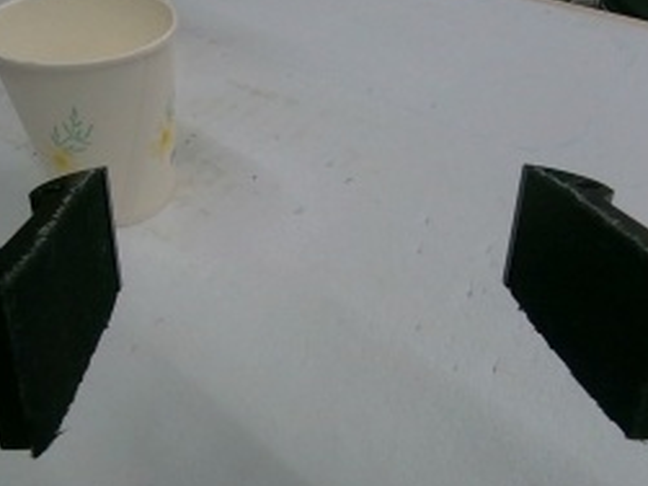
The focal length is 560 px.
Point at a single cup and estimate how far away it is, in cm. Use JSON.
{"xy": [89, 91], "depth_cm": 19.9}
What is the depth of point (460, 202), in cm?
25.3
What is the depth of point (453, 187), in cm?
26.1
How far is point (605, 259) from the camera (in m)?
0.08
